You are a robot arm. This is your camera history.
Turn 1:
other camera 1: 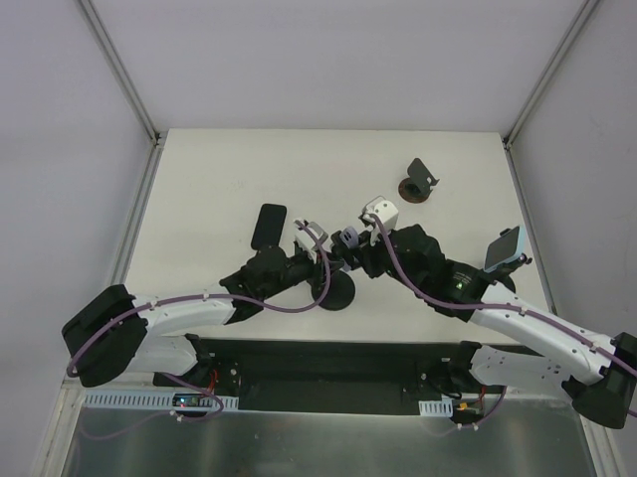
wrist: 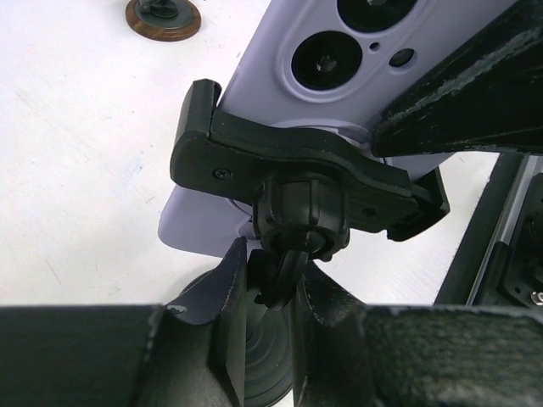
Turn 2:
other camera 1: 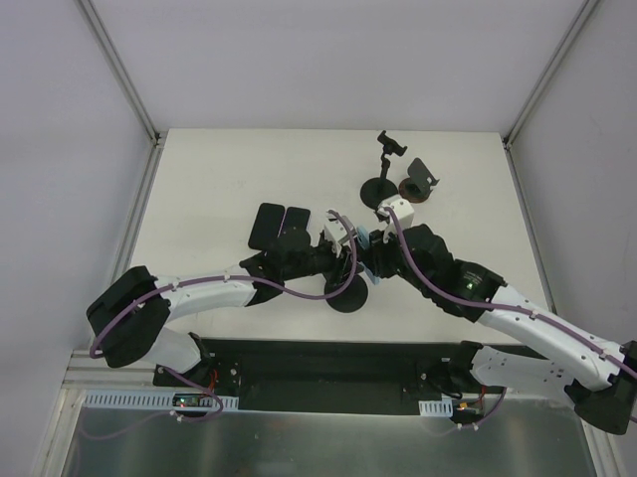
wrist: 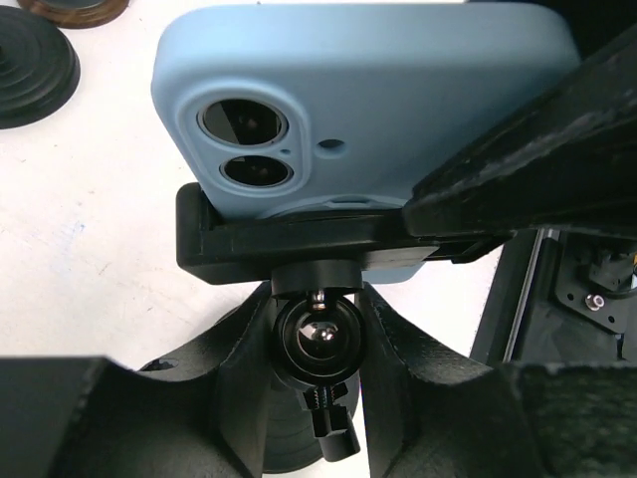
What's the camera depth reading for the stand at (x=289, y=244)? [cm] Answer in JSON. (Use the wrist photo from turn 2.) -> {"result_cm": 10.3}
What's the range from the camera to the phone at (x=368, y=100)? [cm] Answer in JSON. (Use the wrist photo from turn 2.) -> {"result_cm": 6.9}
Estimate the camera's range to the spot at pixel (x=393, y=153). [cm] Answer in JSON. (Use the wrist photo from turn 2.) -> {"result_cm": 8.4}
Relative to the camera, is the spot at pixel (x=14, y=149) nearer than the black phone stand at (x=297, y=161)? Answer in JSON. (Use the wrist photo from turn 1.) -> {"result": false}
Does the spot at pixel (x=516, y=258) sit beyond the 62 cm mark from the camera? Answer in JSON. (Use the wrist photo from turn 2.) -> {"result": false}
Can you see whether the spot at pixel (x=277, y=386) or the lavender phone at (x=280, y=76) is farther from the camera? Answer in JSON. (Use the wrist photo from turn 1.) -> {"result": "spot at pixel (x=277, y=386)"}
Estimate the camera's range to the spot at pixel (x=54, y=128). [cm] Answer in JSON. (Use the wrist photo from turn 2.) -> {"result_cm": 30.0}
